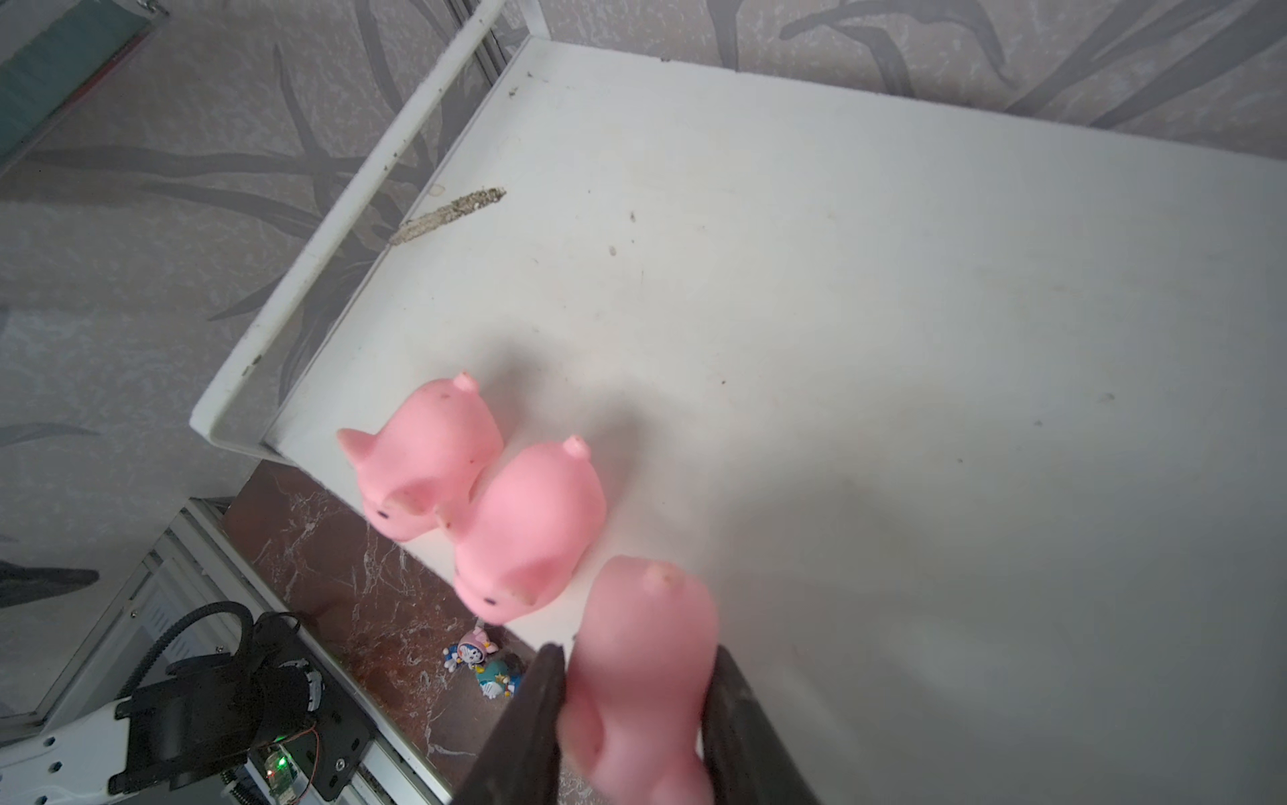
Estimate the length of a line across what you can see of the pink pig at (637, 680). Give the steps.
True size: about 2.5 cm
Endpoints: (566, 678), (708, 683)
Size in pixels = sqrt((708 - 566)^2 + (683 - 678)^2) = 142 px
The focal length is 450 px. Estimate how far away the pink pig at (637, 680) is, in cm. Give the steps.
Distance = focal length * true size / size in pixels = 450 * 2.5 / 142 = 7.9 cm
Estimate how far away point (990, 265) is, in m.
0.13
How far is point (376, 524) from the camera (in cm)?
12.7
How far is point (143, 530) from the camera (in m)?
0.59
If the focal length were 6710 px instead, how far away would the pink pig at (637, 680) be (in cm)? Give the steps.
Distance = focal length * true size / size in pixels = 6710 * 2.5 / 142 = 118.1 cm
